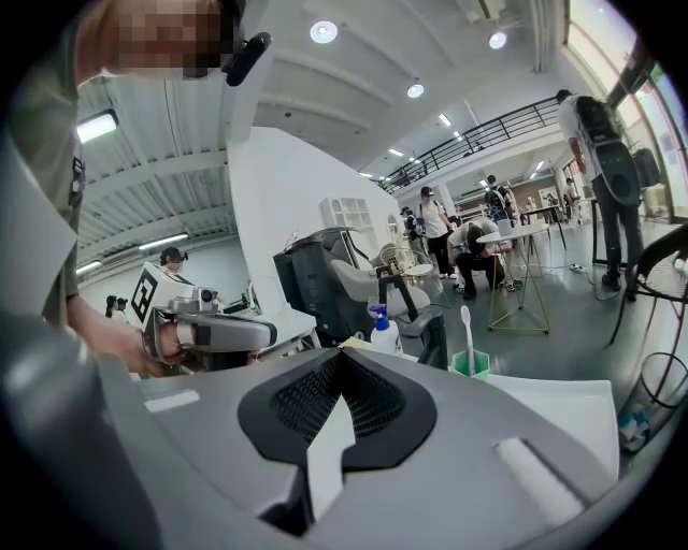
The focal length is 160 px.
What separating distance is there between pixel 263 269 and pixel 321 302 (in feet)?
2.218

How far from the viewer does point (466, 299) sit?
4.994 ft

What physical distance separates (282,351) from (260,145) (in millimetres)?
3145

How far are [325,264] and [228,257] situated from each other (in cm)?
346.2

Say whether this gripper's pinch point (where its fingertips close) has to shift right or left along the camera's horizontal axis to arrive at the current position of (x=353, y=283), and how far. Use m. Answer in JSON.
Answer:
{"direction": "right", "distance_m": 0.053}

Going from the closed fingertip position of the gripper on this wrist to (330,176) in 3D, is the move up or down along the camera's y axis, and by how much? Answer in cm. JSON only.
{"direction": "up", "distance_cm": 189.2}

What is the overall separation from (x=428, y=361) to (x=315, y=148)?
379.8 centimetres

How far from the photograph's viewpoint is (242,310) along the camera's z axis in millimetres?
1766

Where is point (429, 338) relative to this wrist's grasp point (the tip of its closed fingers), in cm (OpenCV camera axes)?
(15.1, 6.4, 14.2)

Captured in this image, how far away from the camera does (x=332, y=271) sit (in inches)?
50.47

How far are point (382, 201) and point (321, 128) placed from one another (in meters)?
3.238

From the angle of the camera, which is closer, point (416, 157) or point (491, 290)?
point (491, 290)

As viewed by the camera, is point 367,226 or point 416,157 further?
point 416,157

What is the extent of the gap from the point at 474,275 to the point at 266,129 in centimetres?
434.3

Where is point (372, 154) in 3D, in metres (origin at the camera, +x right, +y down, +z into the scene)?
(0.973, -4.077, 4.980)

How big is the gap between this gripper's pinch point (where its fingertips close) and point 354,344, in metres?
0.473

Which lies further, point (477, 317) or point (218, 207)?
point (218, 207)

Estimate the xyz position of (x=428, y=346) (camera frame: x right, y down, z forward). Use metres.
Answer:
(0.145, 0.133, 0.250)

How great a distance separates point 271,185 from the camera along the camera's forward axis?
2.270 meters

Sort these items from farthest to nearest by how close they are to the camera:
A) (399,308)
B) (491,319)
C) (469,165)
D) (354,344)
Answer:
1. (469,165)
2. (491,319)
3. (399,308)
4. (354,344)

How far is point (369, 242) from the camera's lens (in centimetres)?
306.7

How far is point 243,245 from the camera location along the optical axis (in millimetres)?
1412

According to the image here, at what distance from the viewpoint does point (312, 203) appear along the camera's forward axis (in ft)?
8.764

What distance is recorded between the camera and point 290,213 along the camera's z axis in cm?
243.0

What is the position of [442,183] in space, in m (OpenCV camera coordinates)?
(2.902, -2.593, 4.094)

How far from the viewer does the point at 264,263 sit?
1500 mm

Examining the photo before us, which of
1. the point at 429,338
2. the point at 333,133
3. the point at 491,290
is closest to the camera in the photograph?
the point at 429,338
